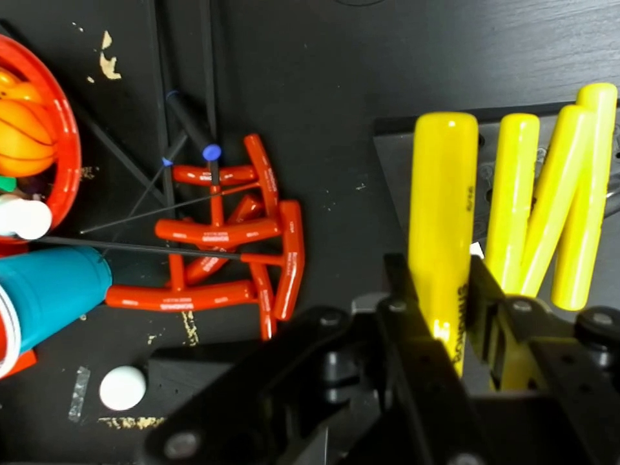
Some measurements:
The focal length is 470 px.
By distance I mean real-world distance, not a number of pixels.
From the point at (439, 62) to the point at (309, 268) it is 0.19 m.
From the camera's viewpoint, the closer of the point at (309, 268) and the point at (439, 62) is the point at (439, 62).
Seen from the camera, of the point at (1, 420) and the point at (345, 48) the further one is the point at (1, 420).
The point at (287, 98) appears at a camera distance of 0.38 m.
Along the camera's viewing axis, the point at (555, 95) is 0.32 m out.
